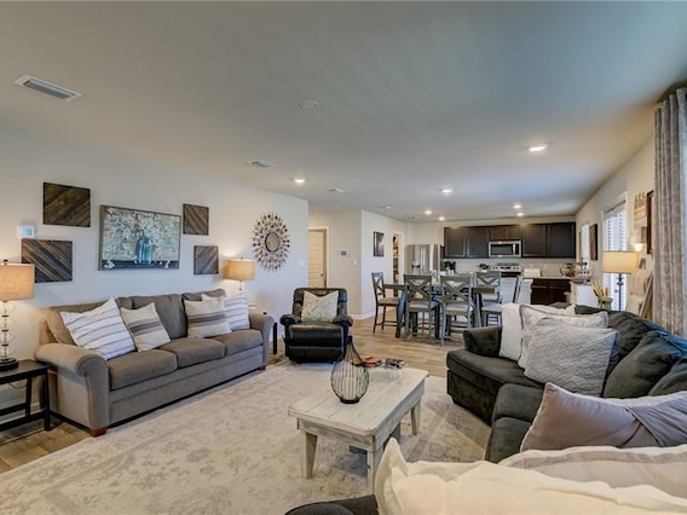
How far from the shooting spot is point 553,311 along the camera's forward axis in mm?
2994

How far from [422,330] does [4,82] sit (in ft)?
19.6

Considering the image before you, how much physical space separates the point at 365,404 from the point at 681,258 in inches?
86.0

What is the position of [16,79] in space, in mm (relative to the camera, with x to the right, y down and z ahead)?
(-1965, -1070, 2153)

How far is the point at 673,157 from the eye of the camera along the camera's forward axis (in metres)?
2.43

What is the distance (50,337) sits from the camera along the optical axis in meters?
3.08

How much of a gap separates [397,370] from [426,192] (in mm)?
3743

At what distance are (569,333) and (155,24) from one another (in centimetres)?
291

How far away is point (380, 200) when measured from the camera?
6.60 meters

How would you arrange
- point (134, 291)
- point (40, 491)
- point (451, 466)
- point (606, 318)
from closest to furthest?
point (451, 466) < point (40, 491) < point (606, 318) < point (134, 291)

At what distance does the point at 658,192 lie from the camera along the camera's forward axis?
263cm

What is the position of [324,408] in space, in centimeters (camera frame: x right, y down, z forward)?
(-11, 90, 219)

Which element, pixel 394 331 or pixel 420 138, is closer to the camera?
pixel 420 138

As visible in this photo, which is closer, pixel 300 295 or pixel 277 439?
pixel 277 439

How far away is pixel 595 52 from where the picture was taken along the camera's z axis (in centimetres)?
194

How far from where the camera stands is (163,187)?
4206 mm

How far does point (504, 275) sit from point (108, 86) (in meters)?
9.43

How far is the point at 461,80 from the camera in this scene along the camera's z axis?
7.31ft

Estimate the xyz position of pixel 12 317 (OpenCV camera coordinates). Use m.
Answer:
(-2.74, 0.50, 2.97)

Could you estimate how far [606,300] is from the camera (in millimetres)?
3694

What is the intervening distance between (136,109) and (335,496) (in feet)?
9.38

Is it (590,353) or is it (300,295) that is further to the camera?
(300,295)

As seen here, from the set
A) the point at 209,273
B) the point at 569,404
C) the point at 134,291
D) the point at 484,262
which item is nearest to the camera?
the point at 569,404
